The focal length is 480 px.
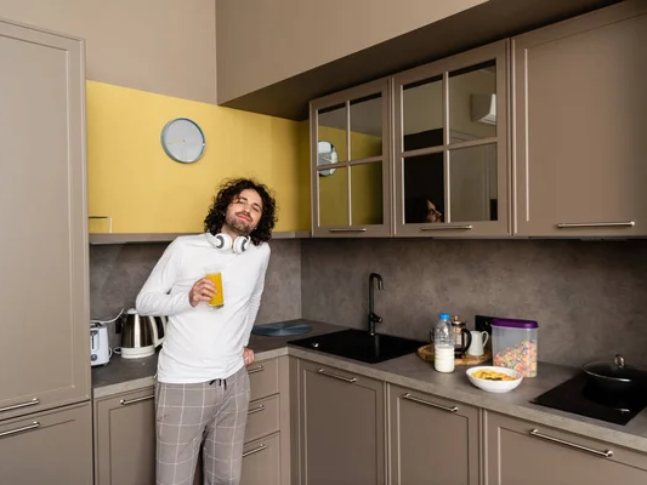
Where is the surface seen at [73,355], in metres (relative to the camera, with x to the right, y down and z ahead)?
(-0.94, 0.43, 1.83)

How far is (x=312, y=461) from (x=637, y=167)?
193cm

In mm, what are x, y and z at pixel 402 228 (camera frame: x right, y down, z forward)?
(355, -63, 2177)

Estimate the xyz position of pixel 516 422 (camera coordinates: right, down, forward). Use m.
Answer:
(0.65, 0.61, 1.63)

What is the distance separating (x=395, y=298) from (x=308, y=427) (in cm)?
83

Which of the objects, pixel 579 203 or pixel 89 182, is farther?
pixel 89 182

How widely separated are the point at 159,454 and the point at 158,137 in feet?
4.73

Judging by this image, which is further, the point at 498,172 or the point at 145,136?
the point at 145,136

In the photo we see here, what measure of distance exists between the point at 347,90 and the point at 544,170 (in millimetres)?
1082

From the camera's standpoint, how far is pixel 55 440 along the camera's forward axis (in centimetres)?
179

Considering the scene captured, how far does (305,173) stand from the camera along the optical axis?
9.87 ft

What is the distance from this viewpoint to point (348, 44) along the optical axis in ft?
6.55

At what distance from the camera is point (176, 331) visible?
6.16 feet

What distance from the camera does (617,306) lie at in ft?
6.21

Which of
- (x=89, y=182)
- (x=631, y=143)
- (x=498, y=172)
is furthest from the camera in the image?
(x=89, y=182)

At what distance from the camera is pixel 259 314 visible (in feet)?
10.2

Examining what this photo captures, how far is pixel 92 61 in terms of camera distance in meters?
2.29

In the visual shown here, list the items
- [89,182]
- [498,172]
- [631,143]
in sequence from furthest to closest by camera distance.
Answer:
[89,182] > [498,172] > [631,143]

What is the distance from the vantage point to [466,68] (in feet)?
6.29

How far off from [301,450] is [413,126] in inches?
67.0

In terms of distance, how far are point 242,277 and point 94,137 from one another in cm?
95

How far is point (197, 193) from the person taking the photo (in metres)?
2.55

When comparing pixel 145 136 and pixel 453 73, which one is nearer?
pixel 453 73
